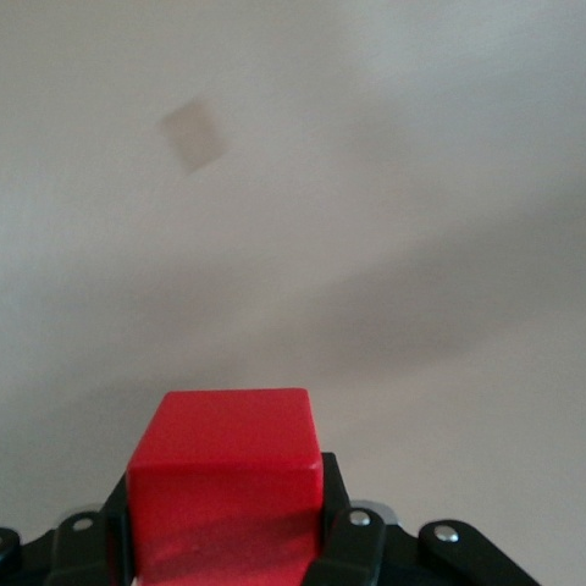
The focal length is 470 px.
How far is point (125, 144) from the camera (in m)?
0.23
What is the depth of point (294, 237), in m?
0.24
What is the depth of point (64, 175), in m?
0.23
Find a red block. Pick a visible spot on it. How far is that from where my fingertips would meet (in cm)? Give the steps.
Where the fingertips would meet: at (235, 477), depth ≈ 16.4 cm
Red block: at (225, 476), depth ≈ 11.6 cm
Forward = object depth − fingertip depth = 11.6 − 16.4 = -4.8 cm
Right of the fingertips ≈ 0.0 cm
Down from the fingertips ≈ -1.8 cm
Distance = √(forward² + right² + down²) = √((-4.8)² + 0.0² + (-1.8)²) = 5.1 cm
